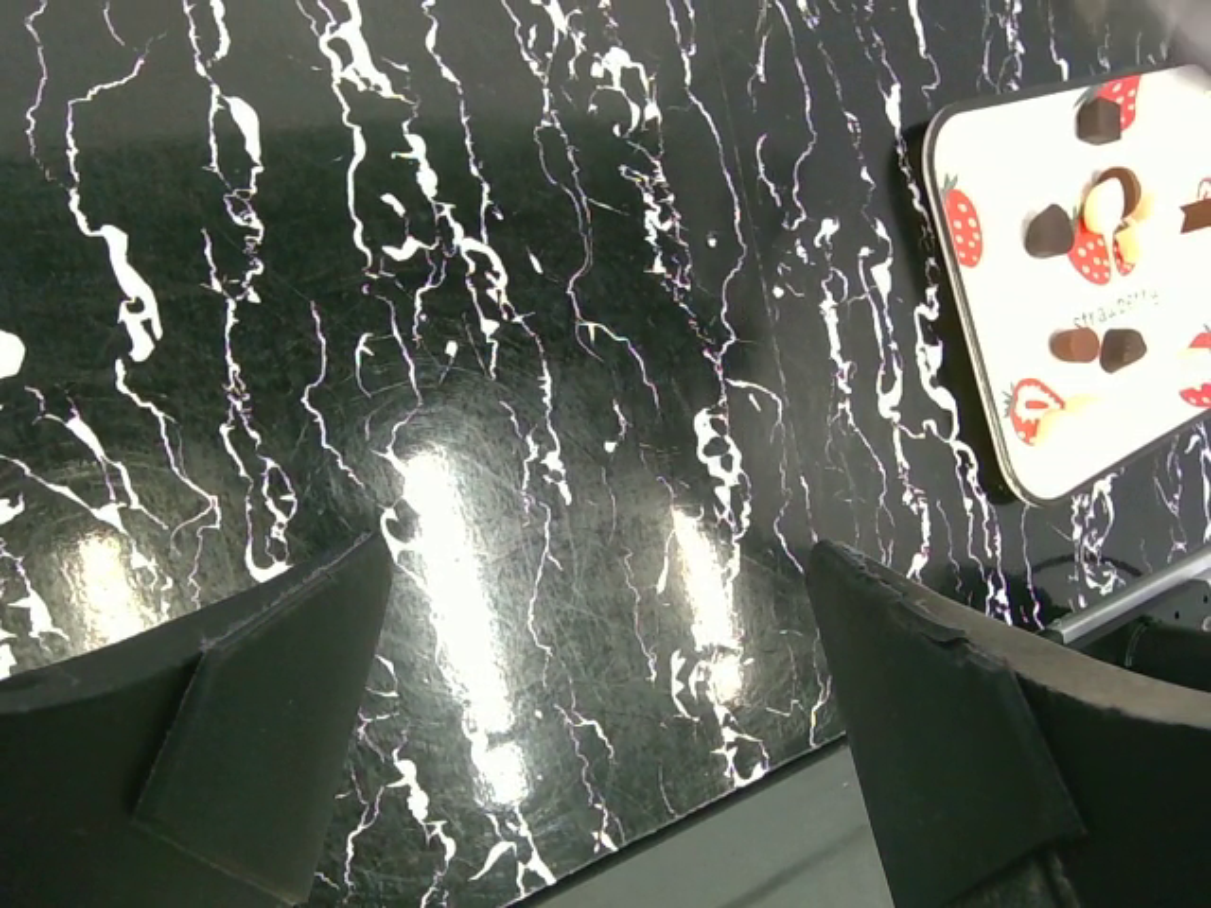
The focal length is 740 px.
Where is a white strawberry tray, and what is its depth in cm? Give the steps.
Position in the image: (1007, 159)
Edges: (1060, 88), (1125, 461)
Size in the image = √((1125 - 1060)² + (461 - 88)²) = 379 px
Actual size ≈ 26.8 cm
Depth = focal length · actual size / size in the image = 740 · 26.8 / 379 = 52.3 cm
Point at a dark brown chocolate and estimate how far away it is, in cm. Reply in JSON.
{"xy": [1073, 345], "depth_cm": 49.4}
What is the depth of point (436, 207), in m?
0.335
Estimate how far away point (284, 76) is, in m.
0.309
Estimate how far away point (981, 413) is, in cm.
48.1
